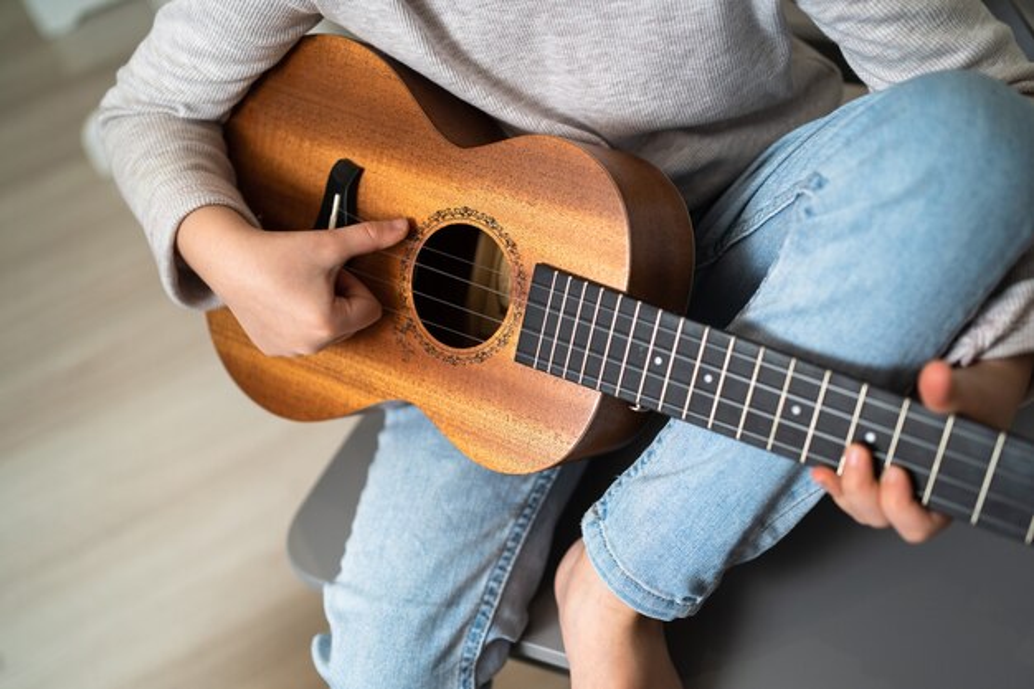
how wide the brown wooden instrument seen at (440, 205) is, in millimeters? 191 millimetres
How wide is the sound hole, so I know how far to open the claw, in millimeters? 69 millimetres
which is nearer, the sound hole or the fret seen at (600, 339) the fret
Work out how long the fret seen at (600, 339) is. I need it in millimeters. 48 millimetres
